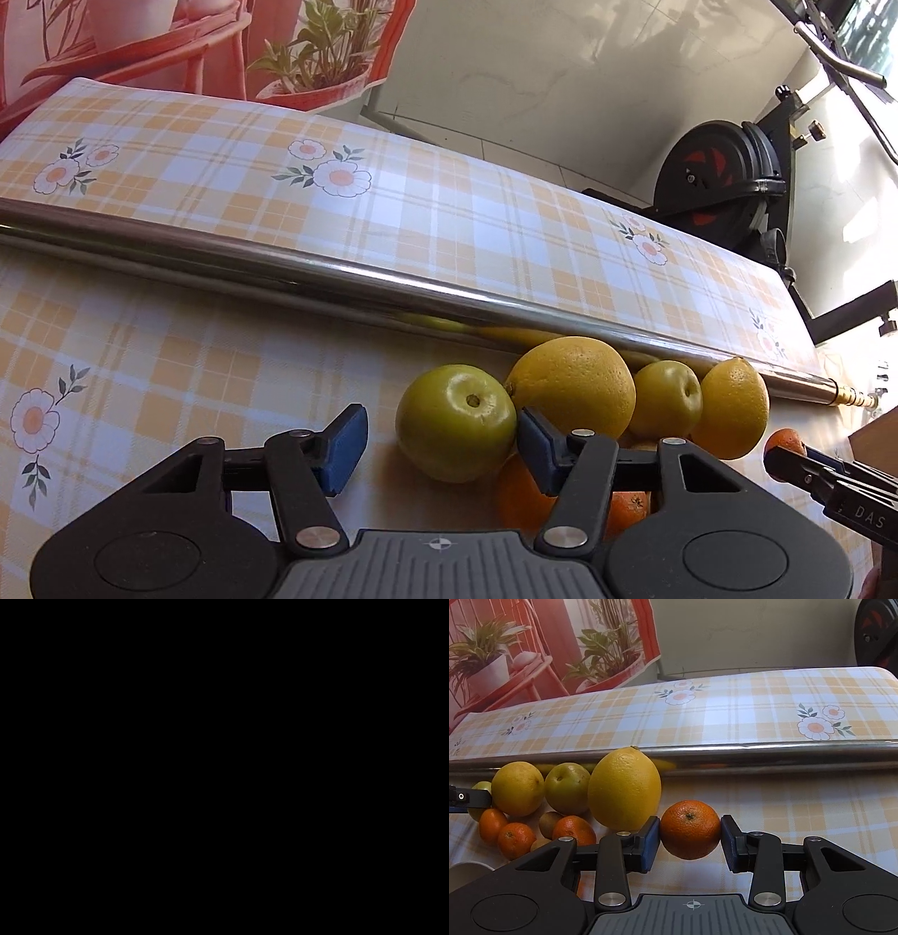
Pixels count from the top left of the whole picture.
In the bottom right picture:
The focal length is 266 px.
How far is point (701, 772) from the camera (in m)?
0.221
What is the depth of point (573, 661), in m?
0.823
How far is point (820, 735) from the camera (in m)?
0.244
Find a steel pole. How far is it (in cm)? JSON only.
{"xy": [791, 754], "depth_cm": 20.2}
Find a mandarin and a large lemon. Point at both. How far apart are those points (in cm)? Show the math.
Mandarin: at (690, 829), depth ≈ 12.8 cm
Large lemon: at (625, 789), depth ≈ 17.7 cm
Difference in the image plane ≈ 4.7 cm
Depth difference = 17.7 - 12.8 = 4.9 cm
Distance = √(difference in the image plane² + depth difference²) = √(4.7² + 4.9²) = 6.8 cm
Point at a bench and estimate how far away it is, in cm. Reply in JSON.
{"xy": [844, 814], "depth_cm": 18.1}
